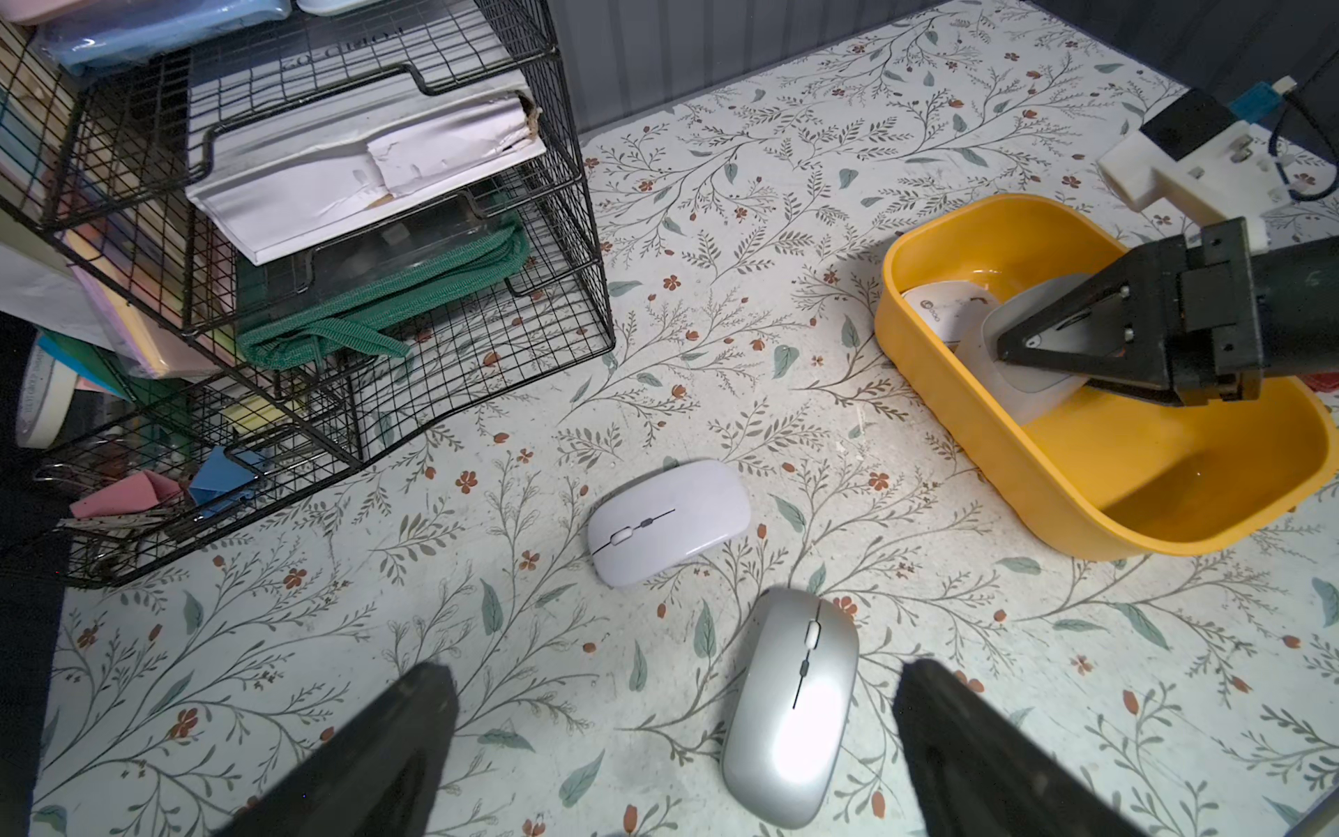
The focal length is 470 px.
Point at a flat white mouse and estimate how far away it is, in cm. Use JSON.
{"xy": [665, 521], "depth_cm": 30.2}
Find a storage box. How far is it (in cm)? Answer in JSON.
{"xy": [1088, 506], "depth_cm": 24.7}
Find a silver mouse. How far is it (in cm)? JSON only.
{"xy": [793, 703], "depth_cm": 25.4}
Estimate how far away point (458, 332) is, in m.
0.420
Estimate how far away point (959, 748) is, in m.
0.074
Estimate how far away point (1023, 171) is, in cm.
46.4
